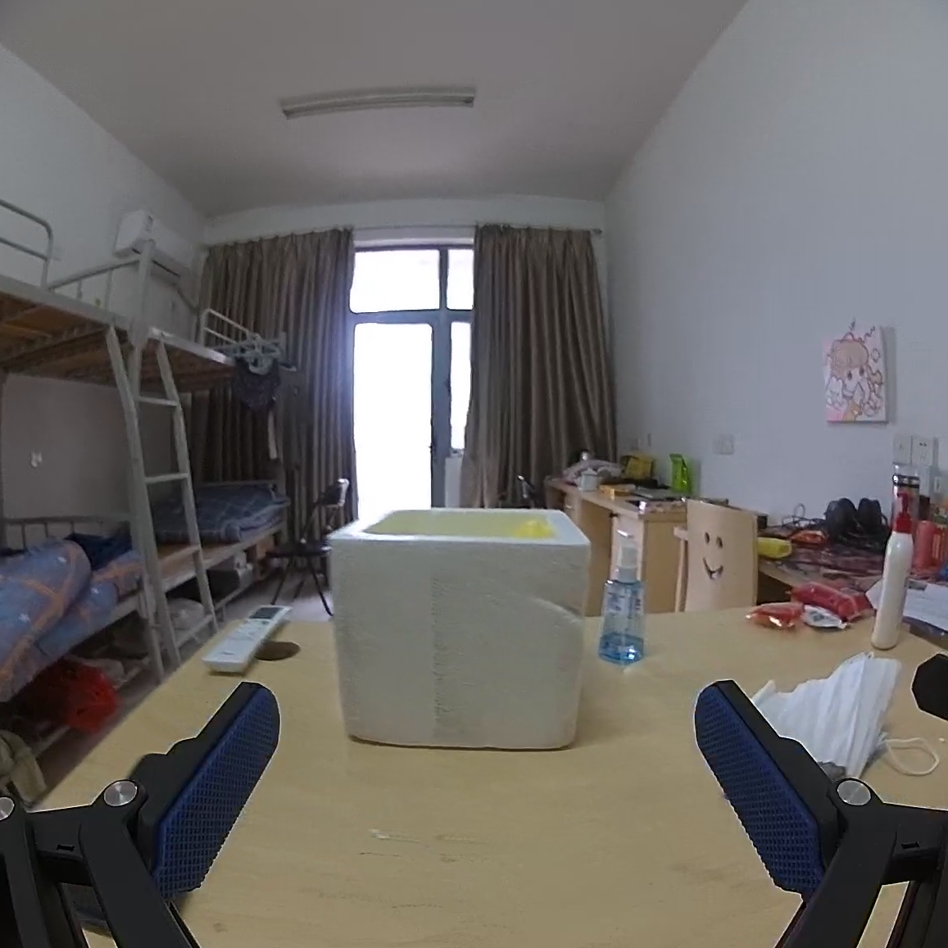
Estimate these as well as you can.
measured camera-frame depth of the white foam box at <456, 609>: 333 mm
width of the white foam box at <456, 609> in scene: 172 mm
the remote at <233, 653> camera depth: 467 mm
